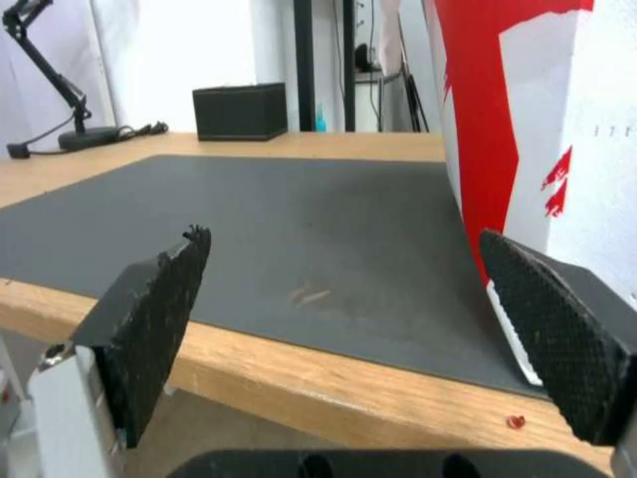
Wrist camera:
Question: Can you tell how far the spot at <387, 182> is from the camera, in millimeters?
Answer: It's about 459 millimeters away.

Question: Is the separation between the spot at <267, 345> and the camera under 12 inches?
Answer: Yes.

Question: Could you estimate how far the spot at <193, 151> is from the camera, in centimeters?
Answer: That's 73.1 centimeters.

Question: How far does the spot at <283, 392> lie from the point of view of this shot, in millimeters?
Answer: The camera is 197 millimeters from the spot at <283, 392>.

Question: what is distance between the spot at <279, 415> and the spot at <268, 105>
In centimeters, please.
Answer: Straight line: 65.6 centimeters.

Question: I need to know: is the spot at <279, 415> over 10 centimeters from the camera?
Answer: Yes.

